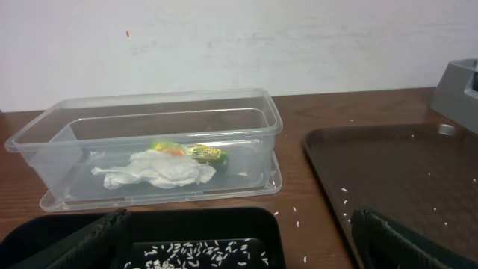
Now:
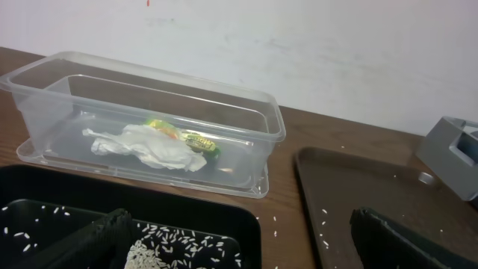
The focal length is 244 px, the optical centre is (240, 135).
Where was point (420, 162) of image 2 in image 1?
[438, 114]
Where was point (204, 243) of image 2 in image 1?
[228, 249]
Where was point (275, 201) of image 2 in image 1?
[291, 191]
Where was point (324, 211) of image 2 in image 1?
[344, 189]
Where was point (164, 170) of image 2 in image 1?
[177, 188]
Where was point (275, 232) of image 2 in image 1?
[297, 223]
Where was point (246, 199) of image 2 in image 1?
[262, 196]
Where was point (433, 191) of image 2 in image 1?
[457, 141]
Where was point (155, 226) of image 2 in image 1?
[179, 244]
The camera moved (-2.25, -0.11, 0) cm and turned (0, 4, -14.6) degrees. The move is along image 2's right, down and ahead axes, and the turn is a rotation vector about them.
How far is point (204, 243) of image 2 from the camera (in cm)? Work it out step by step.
In image 1: (228, 249)
Lens distortion: small
With the camera's turn undone = (228, 249) rotated by (0, -4, 14.6) degrees = (182, 241)
Disparity in x = 182 - 204 = -22 px
Pixels from centre = 182 - 240 = -58 px
Depth = (focal length * move right - pixels from centre * move ahead) / disparity = (244 * (-2.25) - (-58) * 0) / (-22) = (-549 - 0) / (-22) = -549 / (-22) = 25.0 cm
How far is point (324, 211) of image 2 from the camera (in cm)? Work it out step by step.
In image 1: (344, 189)
Lens distortion: small
With the camera's turn undone = (344, 189) rotated by (0, -4, 14.6) degrees = (308, 209)
Disparity in x = 308 - 324 = -16 px
Pixels from centre = 308 - 240 = 68 px
Depth = (focal length * move right - pixels from centre * move ahead) / disparity = (244 * (-2.25) - 68 * 0) / (-16) = (-549 - 0) / (-16) = -549 / (-16) = 34.3 cm
